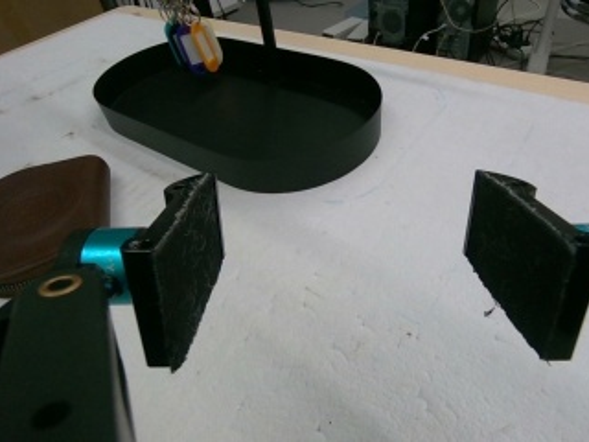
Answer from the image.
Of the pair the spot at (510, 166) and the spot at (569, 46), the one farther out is the spot at (569, 46).
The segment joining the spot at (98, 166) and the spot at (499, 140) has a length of thirty centimetres.
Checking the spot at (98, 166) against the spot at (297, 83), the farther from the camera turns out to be the spot at (297, 83).
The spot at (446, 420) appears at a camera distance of seventeen centimetres.
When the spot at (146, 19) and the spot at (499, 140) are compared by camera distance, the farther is the spot at (146, 19).
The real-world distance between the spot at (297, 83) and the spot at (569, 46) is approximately one hundred eighty-three centimetres.
